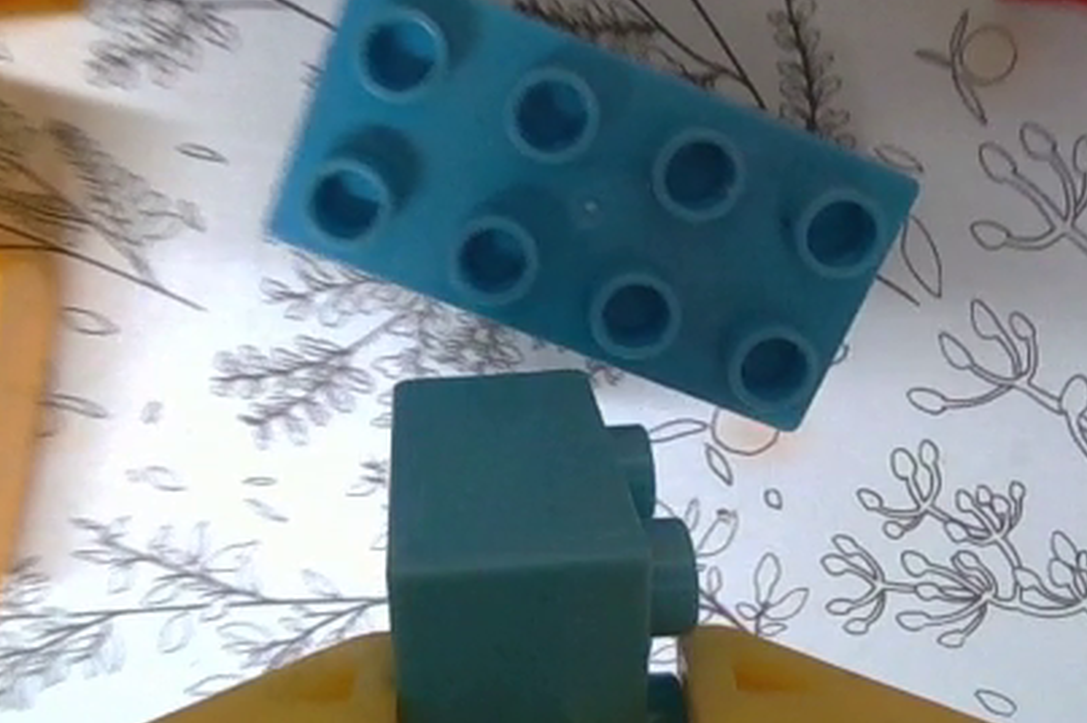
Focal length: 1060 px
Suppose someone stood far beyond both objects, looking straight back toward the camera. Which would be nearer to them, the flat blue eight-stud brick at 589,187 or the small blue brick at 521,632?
the flat blue eight-stud brick
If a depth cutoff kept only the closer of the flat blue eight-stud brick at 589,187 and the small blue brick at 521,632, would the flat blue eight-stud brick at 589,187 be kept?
no
